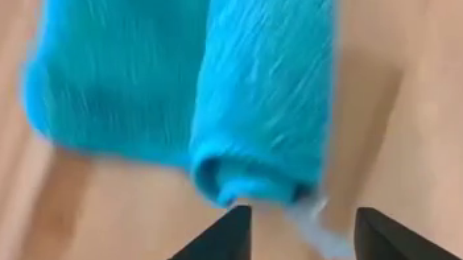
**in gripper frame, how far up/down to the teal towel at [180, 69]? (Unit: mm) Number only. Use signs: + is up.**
32

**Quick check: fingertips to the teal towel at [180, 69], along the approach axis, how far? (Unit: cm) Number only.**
5.6

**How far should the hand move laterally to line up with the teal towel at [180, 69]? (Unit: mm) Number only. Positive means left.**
43

